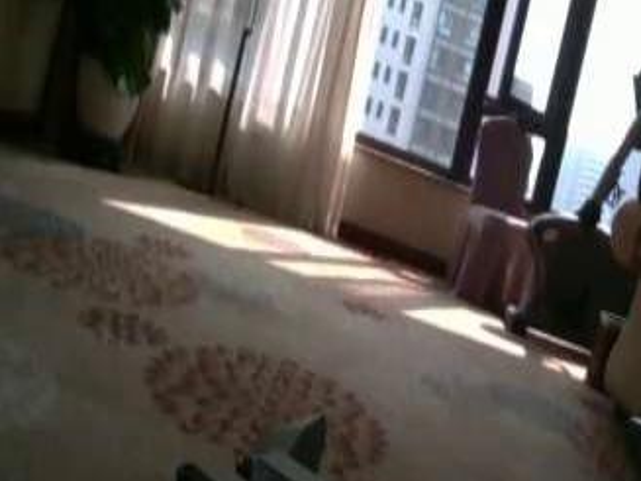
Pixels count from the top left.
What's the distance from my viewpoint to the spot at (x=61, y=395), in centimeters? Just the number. 128.3
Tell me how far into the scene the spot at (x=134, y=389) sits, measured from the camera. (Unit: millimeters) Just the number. 1398
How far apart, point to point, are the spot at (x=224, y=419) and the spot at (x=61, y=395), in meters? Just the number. 0.298
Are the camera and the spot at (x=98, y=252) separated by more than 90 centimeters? yes
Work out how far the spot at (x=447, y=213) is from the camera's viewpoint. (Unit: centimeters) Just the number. 413.3
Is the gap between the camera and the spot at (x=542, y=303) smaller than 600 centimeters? yes
